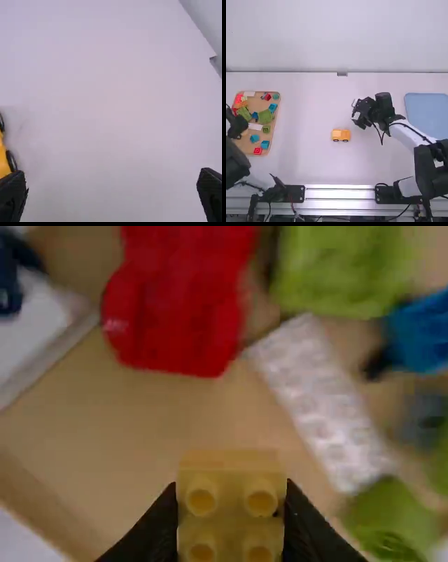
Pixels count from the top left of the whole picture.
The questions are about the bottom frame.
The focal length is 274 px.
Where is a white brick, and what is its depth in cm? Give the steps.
Location: (322, 401)
Endpoints: (295, 425), (355, 387)
Apparent size = √((355 - 295)² + (425 - 387)²) = 71 px
Real size ≈ 4.2 cm
Distance from the camera = focal length · real size / apparent size = 274 · 4.2 / 71 = 16.2 cm
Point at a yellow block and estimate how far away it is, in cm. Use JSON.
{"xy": [229, 509], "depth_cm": 7.7}
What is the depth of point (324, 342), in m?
0.149
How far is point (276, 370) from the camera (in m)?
0.145
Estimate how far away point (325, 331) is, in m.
0.151
